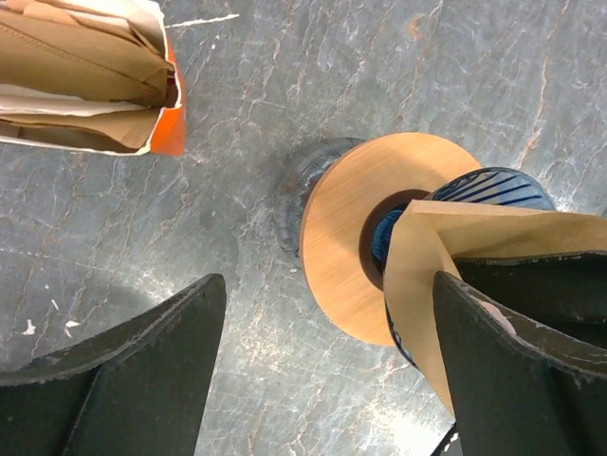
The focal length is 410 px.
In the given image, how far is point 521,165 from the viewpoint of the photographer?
0.356 m

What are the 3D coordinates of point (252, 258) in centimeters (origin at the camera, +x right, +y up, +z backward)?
(-3.8, -2.3, -31.5)

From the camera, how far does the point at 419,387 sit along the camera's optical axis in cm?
36.9

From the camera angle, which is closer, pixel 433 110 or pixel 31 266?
pixel 31 266

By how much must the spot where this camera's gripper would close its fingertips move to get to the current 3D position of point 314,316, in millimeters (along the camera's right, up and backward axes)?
(0, -53, -185)

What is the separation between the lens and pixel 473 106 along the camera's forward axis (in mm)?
336

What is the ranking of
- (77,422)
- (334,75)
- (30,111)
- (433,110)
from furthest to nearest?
(433,110) > (334,75) > (30,111) > (77,422)

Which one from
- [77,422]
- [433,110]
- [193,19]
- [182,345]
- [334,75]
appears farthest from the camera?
[433,110]

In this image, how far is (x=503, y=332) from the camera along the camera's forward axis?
86 millimetres

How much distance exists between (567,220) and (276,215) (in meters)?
0.203

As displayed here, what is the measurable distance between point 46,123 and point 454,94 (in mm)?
287

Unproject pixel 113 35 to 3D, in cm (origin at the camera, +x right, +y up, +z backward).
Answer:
(-7.8, 7.9, -17.4)

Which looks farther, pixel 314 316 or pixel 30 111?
pixel 314 316

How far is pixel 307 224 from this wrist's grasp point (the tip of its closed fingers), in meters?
0.063

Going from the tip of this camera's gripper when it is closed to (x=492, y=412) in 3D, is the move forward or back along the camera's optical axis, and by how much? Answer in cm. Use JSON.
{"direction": "back", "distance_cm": 5.9}

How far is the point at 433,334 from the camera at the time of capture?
0.158 metres

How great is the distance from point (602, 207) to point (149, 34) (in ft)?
1.391

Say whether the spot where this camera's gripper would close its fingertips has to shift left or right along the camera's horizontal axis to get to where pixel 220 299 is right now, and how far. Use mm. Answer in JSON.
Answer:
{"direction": "left", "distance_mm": 37}

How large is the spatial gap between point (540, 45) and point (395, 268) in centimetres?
30.1

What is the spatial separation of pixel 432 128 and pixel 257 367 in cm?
23.9

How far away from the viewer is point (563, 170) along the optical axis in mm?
367

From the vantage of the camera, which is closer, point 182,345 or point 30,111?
point 182,345

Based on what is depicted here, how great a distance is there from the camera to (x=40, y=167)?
0.274 m

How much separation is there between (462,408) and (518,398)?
3.8 cm

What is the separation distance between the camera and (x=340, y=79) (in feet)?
1.008

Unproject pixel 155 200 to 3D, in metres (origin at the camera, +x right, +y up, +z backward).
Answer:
(-0.102, 0.019, -0.292)

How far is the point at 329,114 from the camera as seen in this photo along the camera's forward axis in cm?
31.0
